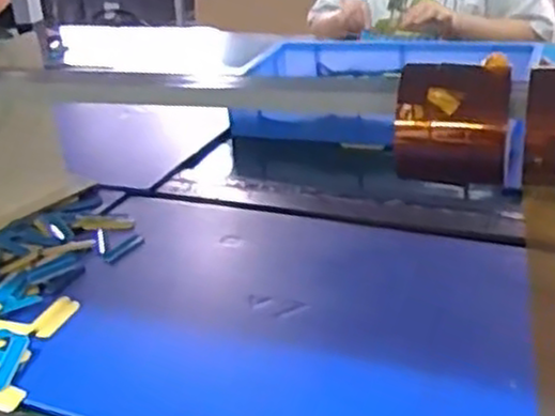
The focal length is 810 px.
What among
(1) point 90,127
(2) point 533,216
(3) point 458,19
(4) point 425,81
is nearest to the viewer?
(2) point 533,216

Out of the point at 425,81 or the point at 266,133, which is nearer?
the point at 425,81

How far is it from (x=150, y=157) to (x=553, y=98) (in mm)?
925

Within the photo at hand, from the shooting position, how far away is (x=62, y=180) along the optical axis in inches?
42.24

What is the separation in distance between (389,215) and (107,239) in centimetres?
32.6

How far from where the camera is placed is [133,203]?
40.42 inches

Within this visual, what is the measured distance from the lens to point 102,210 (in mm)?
1005

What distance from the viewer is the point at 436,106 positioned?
0.661 meters

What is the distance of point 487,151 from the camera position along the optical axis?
0.686 metres

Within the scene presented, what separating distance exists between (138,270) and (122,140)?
583 millimetres

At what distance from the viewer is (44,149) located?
40.16 inches

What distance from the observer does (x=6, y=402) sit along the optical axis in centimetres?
66.2

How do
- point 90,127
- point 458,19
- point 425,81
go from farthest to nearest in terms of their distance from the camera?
point 458,19 > point 90,127 > point 425,81

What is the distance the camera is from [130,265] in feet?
2.845

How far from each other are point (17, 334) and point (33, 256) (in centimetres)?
14.5

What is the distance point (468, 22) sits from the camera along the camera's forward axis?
166.4cm

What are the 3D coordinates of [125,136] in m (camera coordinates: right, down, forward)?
(-0.265, -0.125, 1.398)

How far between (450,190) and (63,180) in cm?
52.3

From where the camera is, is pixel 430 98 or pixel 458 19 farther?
pixel 458 19

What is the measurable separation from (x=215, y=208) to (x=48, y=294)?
10.14 inches

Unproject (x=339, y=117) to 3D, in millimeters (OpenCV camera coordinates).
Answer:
(87, -128, 1142)

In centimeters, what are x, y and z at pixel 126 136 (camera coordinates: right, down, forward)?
(-26.4, -12.5, 140.0)
